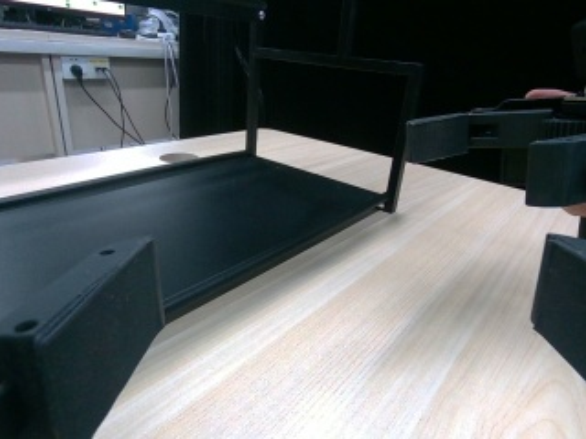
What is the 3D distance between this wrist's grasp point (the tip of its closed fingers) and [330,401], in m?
0.093

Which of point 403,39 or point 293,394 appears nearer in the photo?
point 293,394

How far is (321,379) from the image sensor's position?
184mm

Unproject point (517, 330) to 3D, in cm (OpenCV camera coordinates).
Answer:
(13.1, 6.5, 22.4)

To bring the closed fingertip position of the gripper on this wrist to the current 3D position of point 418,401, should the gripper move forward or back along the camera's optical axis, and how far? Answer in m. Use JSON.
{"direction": "forward", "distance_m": 0.061}

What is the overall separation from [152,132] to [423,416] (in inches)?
72.18

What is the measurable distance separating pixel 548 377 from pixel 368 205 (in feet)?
0.666

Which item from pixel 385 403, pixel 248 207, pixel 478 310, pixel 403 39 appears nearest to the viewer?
pixel 385 403

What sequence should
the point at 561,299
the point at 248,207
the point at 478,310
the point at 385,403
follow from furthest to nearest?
1. the point at 248,207
2. the point at 478,310
3. the point at 385,403
4. the point at 561,299

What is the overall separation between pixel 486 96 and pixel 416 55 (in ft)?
0.716

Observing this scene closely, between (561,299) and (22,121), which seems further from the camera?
(22,121)

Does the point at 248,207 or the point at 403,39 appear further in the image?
the point at 403,39

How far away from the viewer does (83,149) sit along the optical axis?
1.605 m

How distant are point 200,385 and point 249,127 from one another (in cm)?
34.8

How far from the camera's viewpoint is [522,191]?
0.482 metres

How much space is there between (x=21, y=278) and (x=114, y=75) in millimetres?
1601

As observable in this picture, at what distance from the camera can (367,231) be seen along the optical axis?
343 mm

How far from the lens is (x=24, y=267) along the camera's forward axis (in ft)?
0.801

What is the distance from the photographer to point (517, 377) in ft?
0.622

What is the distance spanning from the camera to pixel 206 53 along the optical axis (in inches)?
53.61

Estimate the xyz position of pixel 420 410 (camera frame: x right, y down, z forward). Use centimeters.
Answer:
(5.5, 8.3, 16.9)

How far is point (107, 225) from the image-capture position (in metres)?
0.302

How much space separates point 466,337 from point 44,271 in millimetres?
247

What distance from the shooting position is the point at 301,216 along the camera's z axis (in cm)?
33.9

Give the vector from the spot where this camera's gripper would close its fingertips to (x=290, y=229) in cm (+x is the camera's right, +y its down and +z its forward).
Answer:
(-1.8, 0.0, 20.3)

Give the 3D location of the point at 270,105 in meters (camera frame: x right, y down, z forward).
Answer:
(-0.071, -0.368, 1.286)

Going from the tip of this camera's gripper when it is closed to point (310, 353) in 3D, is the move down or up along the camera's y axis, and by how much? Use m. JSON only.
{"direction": "down", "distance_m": 0.060}
